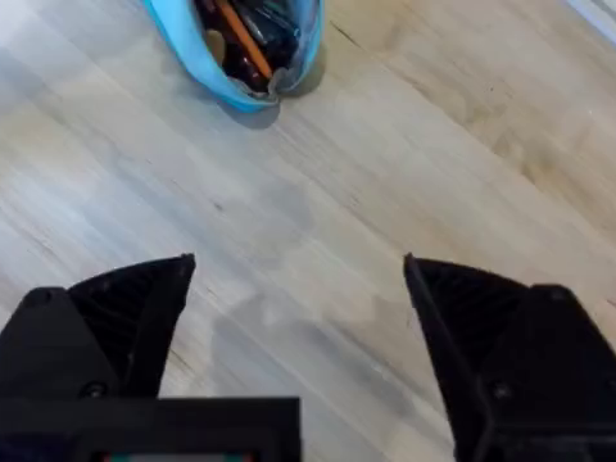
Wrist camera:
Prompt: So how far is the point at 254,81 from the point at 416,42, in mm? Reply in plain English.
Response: Around 173 mm, point to point.

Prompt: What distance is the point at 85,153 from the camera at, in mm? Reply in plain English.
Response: 431 mm, roughly.

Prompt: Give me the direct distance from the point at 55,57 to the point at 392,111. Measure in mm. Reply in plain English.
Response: roughly 328 mm

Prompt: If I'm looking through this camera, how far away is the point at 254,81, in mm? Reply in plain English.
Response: I'd say 417 mm.

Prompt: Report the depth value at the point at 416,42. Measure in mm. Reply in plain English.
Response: The camera is 469 mm from the point at 416,42.

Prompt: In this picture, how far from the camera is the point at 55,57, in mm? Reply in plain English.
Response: The point at 55,57 sits about 440 mm away.

